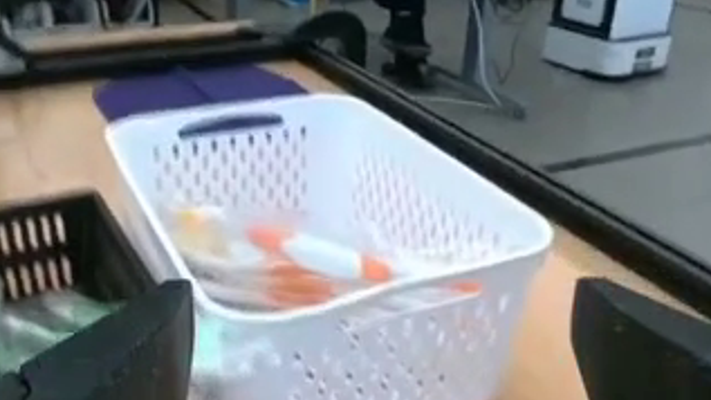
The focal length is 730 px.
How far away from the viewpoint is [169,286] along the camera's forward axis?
9.9cm

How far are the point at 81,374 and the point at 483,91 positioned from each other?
10.678 feet

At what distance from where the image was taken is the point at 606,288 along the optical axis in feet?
0.332

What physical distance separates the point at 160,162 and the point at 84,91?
1.072ft

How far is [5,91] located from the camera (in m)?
0.650

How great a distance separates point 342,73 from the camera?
2.334ft

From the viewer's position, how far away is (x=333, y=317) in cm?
24.0

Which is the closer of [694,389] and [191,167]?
[694,389]

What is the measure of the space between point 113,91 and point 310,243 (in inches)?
17.49

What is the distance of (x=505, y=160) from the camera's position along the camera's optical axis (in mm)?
527

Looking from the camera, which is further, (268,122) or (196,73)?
(196,73)

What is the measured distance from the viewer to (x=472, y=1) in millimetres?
3175

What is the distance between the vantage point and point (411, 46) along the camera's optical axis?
10.808 ft

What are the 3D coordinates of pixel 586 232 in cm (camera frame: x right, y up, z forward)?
(14.2, -2.0, 45.8)

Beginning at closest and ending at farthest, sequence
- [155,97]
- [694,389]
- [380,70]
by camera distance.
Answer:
1. [694,389]
2. [155,97]
3. [380,70]

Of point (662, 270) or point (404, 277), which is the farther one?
point (662, 270)

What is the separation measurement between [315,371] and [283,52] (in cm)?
57.8

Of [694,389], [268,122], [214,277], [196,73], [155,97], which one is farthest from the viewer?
[196,73]

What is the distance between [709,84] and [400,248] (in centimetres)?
383.0

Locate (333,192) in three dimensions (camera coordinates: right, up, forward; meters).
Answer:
(-0.015, 0.005, 0.439)

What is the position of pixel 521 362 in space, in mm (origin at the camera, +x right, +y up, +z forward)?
(78, -77, 349)

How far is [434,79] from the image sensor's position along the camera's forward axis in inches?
134.54

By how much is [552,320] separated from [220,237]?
0.603 feet
